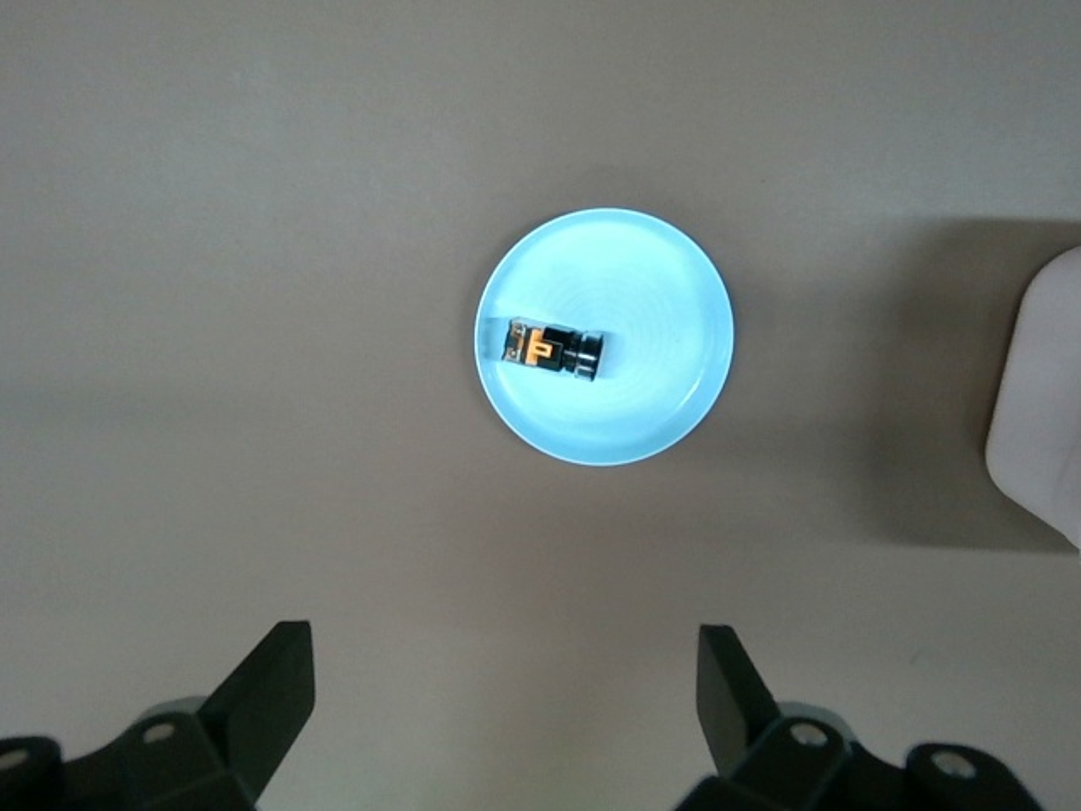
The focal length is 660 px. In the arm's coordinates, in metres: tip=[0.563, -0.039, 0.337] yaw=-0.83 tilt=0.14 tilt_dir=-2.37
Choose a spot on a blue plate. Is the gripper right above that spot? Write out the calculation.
Blue plate: pixel (613, 271)
Spot straight below the gripper: (530, 393)
Offset right in the picture ~ 0.063 m
Offset up in the picture ~ 0.089 m
Picture right, in the arm's axes = (cos(yaw), sin(yaw)) = (cos(-0.83), sin(-0.83)) = (0.675, -0.738)
Picture up, in the arm's axes = (-sin(yaw), cos(yaw)) = (0.738, 0.675)
Move = offset right * picture right + offset up * picture up = 0.063 * (0.675, -0.738) + 0.089 * (0.738, 0.675) = (0.108, 0.014) m
Target = tip + move = (0.563, -0.039) + (0.108, 0.014) = (0.671, -0.025) m
Distance to move = sqrt(0.108**2 + 0.014**2) = 0.109 m
Lined up (within 0.02 m)? 0.109 >= 0.02, so no
